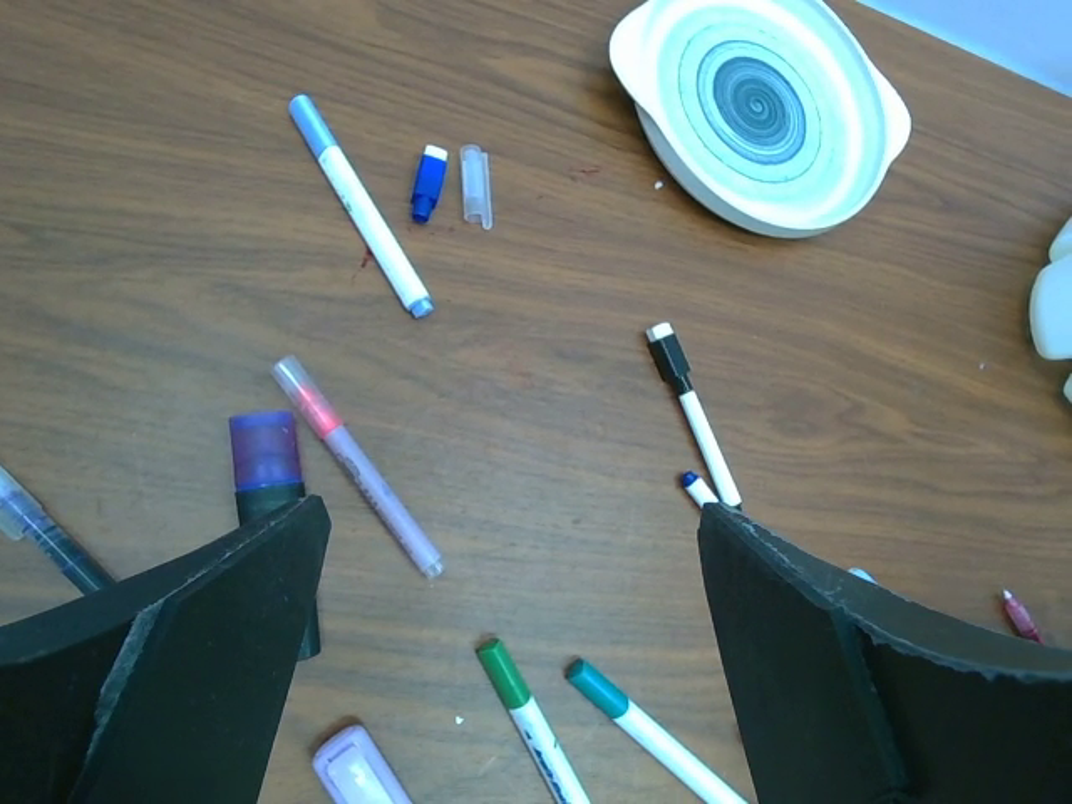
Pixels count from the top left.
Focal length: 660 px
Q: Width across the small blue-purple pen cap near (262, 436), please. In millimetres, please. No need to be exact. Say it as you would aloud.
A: Twenty-five millimetres.
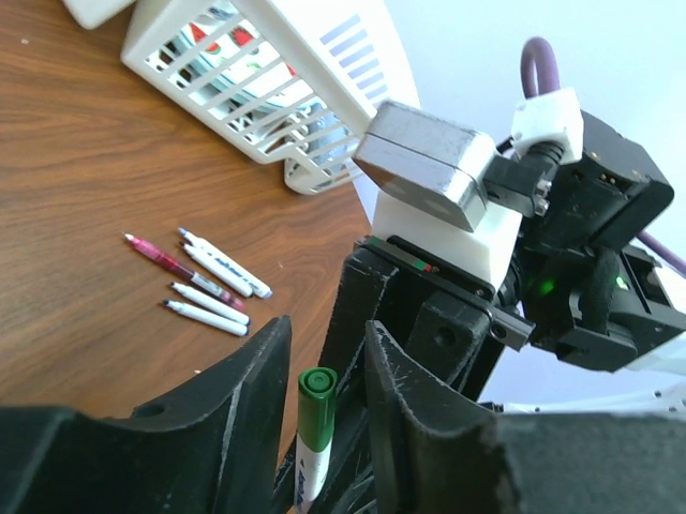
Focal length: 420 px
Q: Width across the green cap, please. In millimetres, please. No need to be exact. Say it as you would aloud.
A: Twelve millimetres.
